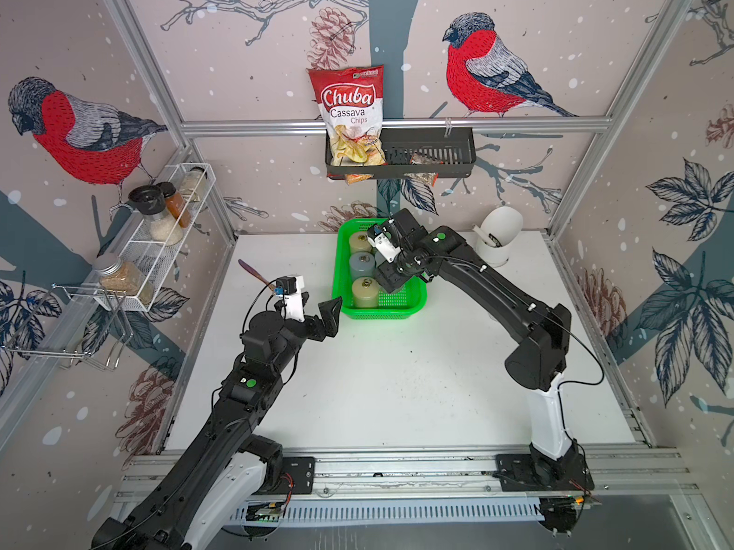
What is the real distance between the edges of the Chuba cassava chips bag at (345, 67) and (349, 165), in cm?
23.2
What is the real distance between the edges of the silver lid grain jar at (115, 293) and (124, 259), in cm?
6.4
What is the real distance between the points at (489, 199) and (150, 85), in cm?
104.8
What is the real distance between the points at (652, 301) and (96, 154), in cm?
130.7
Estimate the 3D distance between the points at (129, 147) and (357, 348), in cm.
75.0
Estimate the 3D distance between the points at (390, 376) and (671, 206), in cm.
77.8
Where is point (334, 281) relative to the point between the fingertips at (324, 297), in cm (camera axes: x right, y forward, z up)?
-0.3, 21.8, 2.2
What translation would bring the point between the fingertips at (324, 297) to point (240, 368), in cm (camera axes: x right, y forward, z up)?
-12.3, -16.6, -10.7
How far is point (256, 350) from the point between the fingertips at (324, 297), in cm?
23.5
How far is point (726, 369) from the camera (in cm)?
66.5
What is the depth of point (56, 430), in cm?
60.3
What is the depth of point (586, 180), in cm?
107.4
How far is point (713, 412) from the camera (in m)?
0.690
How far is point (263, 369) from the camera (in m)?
0.579
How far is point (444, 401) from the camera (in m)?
0.849
